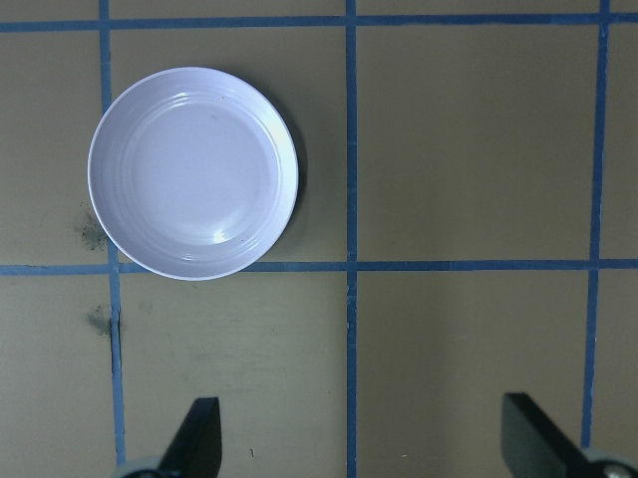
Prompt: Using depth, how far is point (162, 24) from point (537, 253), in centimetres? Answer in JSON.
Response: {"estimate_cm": 43.3}

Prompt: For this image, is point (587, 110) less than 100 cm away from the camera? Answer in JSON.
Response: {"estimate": true}

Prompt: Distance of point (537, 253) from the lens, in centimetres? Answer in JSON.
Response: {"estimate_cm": 45.9}

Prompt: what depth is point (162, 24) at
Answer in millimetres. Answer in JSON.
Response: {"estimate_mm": 449}

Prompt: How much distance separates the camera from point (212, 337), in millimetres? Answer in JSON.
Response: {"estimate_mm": 469}

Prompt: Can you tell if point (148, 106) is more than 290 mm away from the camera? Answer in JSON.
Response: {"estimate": true}

